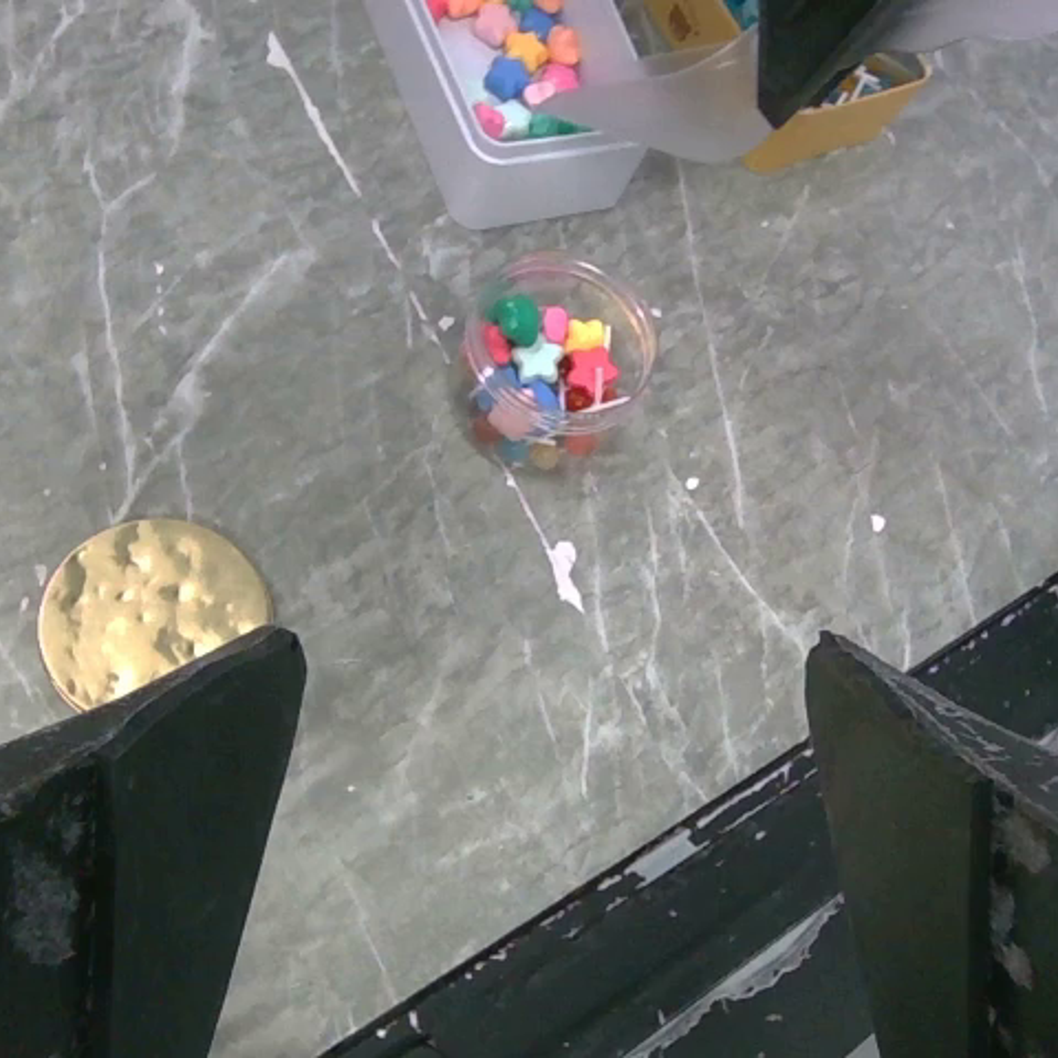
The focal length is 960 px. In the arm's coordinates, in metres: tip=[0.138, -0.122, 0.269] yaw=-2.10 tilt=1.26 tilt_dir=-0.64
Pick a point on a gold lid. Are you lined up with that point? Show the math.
Gold lid: pixel (153, 607)
Where the gripper would land if it went straight down: (356, 790)
Offset right in the picture ≈ -0.083 m
Offset up in the picture ≈ 0.064 m
Picture right, in the arm's axes = (cos(yaw), sin(yaw)) = (cos(-2.10), sin(-2.10)) = (-0.505, -0.863)
Picture up, in the arm's axes = (-sin(yaw), cos(yaw)) = (0.863, -0.505)
Move = offset right × picture right + offset up × picture up = -0.083 × (-0.505, -0.863) + 0.064 × (0.863, -0.505) = (0.097, 0.039) m
Target = tip + move = (0.138, -0.122) + (0.097, 0.039) = (0.235, -0.083) m
Distance to move = √(0.097² + 0.039²) = 0.105 m
Lined up (within 0.02 m)? 0.105 ≥ 0.02, so no
